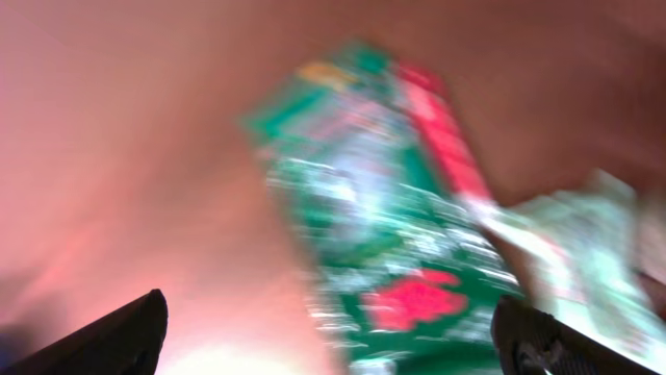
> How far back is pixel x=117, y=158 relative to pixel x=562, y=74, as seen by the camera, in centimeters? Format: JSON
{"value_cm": 16.0}
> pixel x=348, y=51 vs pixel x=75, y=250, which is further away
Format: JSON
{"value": "pixel x=75, y=250"}
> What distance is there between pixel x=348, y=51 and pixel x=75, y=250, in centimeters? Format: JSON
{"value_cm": 40.8}
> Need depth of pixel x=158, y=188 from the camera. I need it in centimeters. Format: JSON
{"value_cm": 38.8}
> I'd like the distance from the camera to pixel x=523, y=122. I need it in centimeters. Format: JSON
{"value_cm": 26.1}
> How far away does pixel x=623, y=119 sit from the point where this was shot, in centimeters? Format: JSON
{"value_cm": 23.8}
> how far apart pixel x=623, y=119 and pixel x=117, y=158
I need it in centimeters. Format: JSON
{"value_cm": 50.7}
